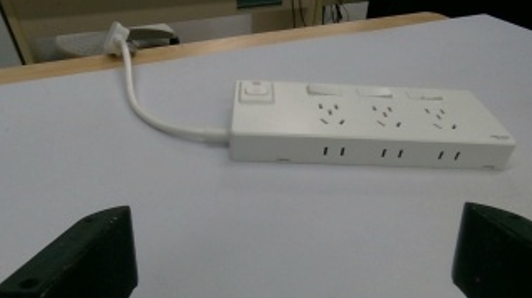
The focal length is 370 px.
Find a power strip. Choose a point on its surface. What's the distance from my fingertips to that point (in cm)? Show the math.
Where the fingertips would meet: pixel (286, 223), depth ≈ 11.4 cm
Power strip: pixel (370, 124), depth ≈ 27.6 cm
Forward = object depth - fingertip depth = 27.6 - 11.4 = 16.2 cm
Right of the fingertips ≈ 7.7 cm
Down from the fingertips ≈ -6.4 cm
Total distance = √(forward² + right² + down²) = √(16.2² + 7.7² + (-6.4)²) = 19.0 cm
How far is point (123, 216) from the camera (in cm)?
9.1
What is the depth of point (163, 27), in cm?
196.7
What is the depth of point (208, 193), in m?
0.25
